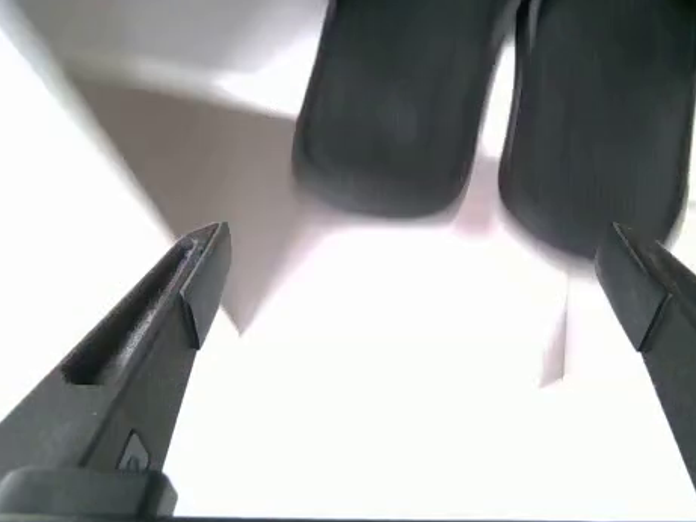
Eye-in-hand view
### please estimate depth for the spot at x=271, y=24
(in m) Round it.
0.23 m.

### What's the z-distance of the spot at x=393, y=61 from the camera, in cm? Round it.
20 cm.

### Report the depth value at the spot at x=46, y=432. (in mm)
72 mm.

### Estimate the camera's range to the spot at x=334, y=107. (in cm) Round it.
19 cm.

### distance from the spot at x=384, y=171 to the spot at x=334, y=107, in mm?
32 mm.

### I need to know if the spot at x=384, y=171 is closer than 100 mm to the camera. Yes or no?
No.

